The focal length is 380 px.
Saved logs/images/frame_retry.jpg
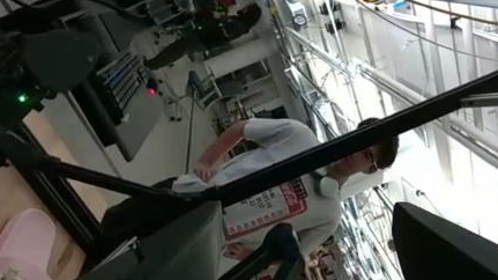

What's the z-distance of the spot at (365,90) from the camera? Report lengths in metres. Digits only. 5.0
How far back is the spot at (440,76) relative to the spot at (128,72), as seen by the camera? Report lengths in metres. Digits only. 2.3
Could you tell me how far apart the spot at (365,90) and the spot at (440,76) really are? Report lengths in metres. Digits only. 1.6
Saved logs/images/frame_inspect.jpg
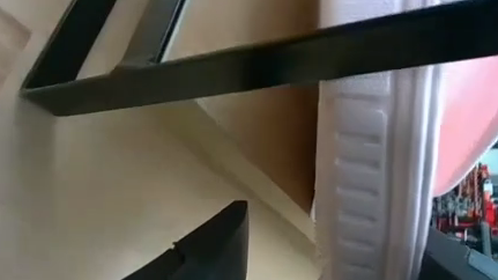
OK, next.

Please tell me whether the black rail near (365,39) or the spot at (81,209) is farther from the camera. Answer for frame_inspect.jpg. spot at (81,209)
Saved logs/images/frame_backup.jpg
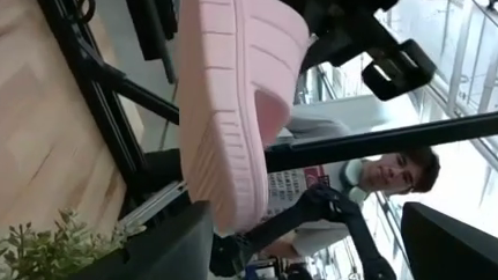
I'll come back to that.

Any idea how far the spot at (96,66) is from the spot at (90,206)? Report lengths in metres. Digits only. 0.2
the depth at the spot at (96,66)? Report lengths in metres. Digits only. 0.6
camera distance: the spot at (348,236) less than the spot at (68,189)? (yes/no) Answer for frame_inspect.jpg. yes
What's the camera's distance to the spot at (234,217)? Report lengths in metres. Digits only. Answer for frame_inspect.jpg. 0.1
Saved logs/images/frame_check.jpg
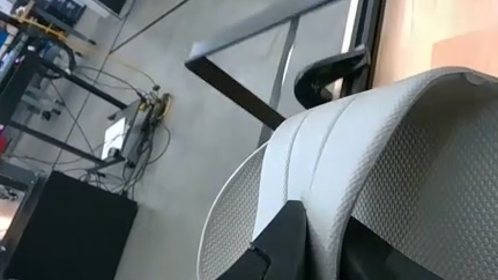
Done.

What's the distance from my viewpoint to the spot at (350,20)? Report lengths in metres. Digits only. 0.4
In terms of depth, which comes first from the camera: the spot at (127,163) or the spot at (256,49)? spot at (256,49)
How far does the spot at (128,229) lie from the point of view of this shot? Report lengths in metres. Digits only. 2.4
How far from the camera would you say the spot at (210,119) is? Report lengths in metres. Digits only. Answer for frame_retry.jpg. 5.2
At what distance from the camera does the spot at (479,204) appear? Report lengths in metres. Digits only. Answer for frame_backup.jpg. 3.4
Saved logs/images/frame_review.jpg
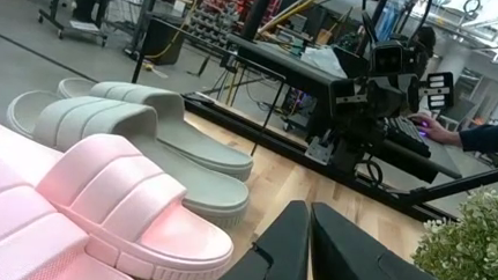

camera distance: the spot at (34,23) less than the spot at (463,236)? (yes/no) no
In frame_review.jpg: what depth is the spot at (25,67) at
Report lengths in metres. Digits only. 2.4
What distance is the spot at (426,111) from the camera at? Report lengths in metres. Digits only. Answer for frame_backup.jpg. 3.9
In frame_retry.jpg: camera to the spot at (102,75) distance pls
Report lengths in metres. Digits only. 1.0
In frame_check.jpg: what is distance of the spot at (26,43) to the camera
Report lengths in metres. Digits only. 2.4
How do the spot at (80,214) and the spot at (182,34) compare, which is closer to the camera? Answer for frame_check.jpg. spot at (80,214)
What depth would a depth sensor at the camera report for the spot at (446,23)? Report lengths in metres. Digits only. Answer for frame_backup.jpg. 3.5
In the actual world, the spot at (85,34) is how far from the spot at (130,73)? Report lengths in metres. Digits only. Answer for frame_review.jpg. 0.7
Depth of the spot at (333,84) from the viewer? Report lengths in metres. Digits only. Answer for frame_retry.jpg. 5.5
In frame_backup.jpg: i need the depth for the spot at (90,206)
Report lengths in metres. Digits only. 0.5
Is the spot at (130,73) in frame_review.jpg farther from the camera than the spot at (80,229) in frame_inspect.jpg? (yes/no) yes
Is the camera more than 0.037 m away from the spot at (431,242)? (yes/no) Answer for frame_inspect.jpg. yes
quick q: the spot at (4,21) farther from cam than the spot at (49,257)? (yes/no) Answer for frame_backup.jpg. yes
